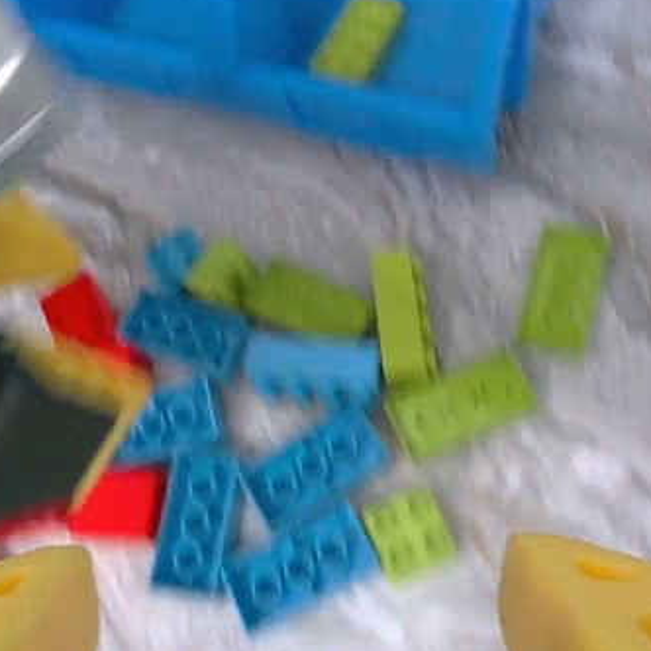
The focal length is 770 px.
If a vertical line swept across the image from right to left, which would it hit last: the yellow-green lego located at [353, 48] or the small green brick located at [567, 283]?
The yellow-green lego.
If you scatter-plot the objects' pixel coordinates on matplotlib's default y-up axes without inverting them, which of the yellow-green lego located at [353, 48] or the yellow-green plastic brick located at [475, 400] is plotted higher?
The yellow-green plastic brick.
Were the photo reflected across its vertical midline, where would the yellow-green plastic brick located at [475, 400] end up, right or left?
Left.
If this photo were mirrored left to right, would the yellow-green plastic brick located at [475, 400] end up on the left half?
Yes.
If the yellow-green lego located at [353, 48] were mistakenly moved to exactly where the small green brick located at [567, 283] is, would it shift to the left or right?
Right.
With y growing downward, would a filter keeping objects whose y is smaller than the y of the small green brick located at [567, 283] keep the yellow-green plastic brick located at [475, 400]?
No.
